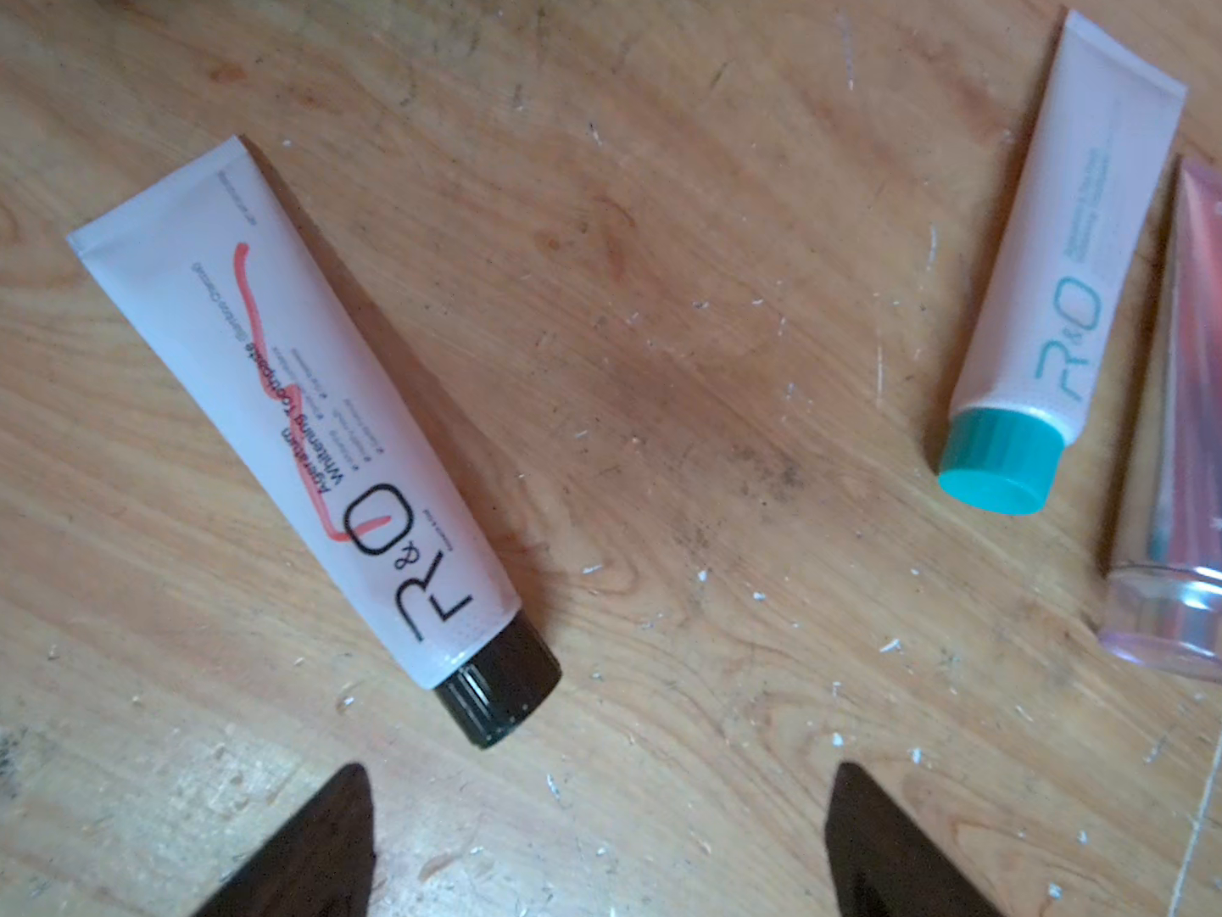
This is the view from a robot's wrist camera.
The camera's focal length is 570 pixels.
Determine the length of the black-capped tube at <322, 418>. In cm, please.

16.0 cm

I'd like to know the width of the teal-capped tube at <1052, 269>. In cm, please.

3.9 cm

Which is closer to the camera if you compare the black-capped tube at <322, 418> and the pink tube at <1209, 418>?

the black-capped tube

